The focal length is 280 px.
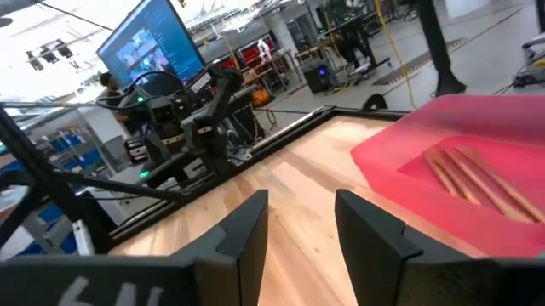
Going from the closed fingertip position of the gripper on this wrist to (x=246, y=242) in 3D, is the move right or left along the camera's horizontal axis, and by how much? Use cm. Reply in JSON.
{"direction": "left", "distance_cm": 1.8}

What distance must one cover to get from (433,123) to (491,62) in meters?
3.184

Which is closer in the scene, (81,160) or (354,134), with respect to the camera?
(354,134)

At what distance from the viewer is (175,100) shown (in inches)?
23.58

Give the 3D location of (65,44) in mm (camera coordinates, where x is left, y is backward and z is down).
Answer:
(3272, -4227, -1704)

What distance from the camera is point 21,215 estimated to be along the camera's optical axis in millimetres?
663

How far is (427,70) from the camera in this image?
3508 millimetres

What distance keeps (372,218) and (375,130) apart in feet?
1.860

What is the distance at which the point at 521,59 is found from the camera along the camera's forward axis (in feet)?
8.343

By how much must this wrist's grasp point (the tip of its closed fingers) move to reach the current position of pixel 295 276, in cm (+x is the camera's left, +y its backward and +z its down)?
(-1.4, -22.4, 13.0)

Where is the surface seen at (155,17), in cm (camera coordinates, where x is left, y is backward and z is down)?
(52.1, -118.0, -59.2)

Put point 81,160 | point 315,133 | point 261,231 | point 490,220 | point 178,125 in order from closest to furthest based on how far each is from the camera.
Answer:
1. point 261,231
2. point 490,220
3. point 178,125
4. point 315,133
5. point 81,160

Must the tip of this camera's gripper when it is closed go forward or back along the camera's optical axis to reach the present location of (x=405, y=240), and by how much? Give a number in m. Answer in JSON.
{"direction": "back", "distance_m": 0.044}

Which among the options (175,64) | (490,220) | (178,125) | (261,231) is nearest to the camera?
(261,231)

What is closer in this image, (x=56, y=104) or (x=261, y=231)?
(x=261, y=231)

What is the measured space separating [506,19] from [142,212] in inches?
201.19

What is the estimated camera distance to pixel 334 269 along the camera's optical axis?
317 mm

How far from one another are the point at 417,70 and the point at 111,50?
3623mm

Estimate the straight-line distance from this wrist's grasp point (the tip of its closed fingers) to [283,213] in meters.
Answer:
0.375

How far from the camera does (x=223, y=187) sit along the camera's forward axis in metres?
0.737

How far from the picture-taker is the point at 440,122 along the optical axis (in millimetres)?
439

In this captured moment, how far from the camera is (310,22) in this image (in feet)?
16.496

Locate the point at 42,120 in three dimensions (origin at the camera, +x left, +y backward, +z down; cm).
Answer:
(357.5, -416.5, -52.1)

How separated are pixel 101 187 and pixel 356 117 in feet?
2.244

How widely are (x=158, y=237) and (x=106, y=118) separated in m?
4.322

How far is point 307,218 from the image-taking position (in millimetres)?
430

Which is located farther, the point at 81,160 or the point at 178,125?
the point at 81,160
